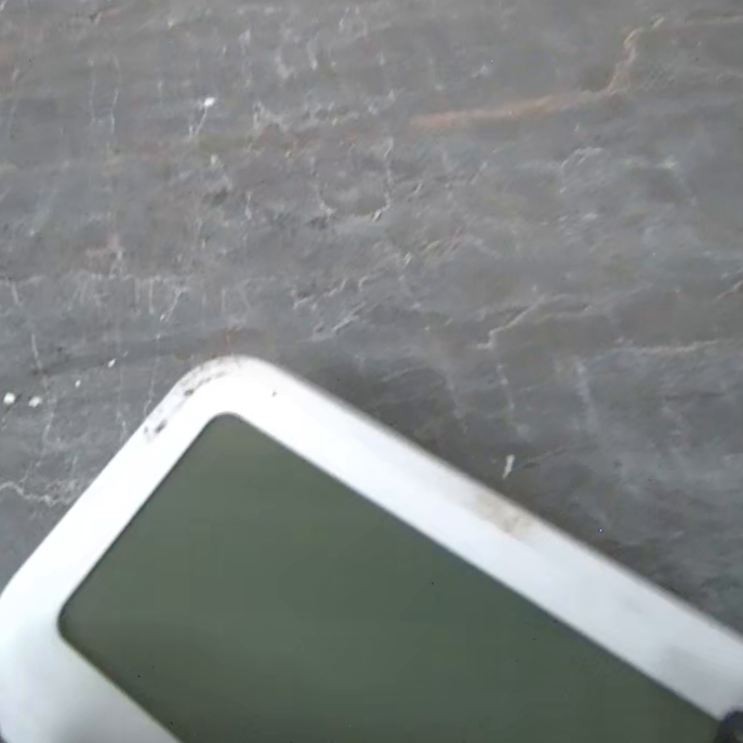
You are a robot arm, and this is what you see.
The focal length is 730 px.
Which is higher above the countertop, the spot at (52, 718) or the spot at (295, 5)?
the spot at (52, 718)

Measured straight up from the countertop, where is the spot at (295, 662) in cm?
about 4.6 centimeters

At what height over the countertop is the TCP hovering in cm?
about 6.1 centimeters

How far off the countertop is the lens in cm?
about 16.6 centimeters

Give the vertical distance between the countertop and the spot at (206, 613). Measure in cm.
about 4.6 centimeters

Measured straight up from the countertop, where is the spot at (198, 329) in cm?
about 0.0 centimeters

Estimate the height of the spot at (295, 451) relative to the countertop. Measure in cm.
about 4.8 centimeters

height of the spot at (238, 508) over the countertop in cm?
about 4.7 centimeters

